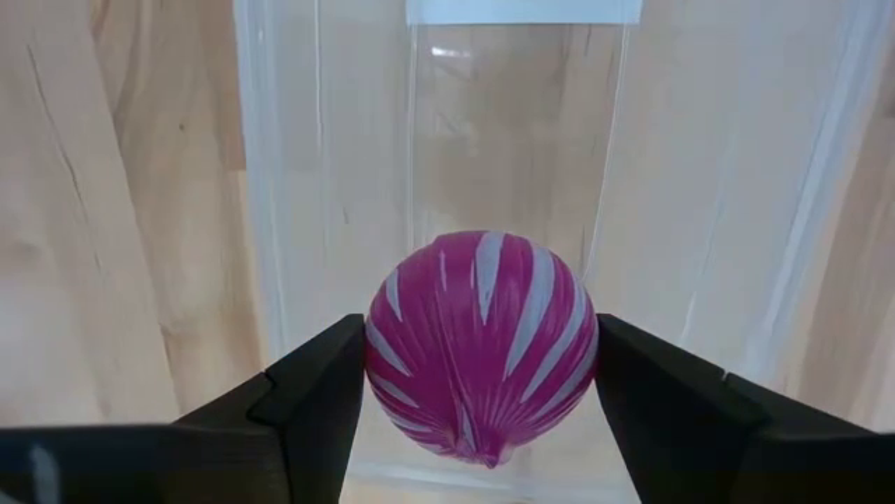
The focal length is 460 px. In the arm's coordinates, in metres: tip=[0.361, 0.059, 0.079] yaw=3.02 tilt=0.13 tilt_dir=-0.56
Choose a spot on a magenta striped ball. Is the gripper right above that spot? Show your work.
Magenta striped ball: at (483, 321)
Where the gripper would land: (490, 333)
Gap right in the picture ≈ 0.000 m
Gap up in the picture ≈ 0.012 m
Picture right, in the arm's axes = (cos(yaw), sin(yaw)) = (cos(3.02), sin(3.02)) = (-0.993, 0.121)
Picture up, in the arm's axes = (-sin(yaw), cos(yaw)) = (-0.121, -0.993)
Move = gap right × picture right + gap up × picture up = 0.000 × (-0.993, 0.121) + 0.012 × (-0.121, -0.993) = (-0.001, -0.012) m
Target = tip + move = (0.361, 0.059) + (-0.001, -0.012) = (0.360, 0.047) m
Distance to move = √((-0.001)² + (-0.012)²) = 0.012 m
Lined up (within 0.02 m)? 0.012 < 0.02, so yes
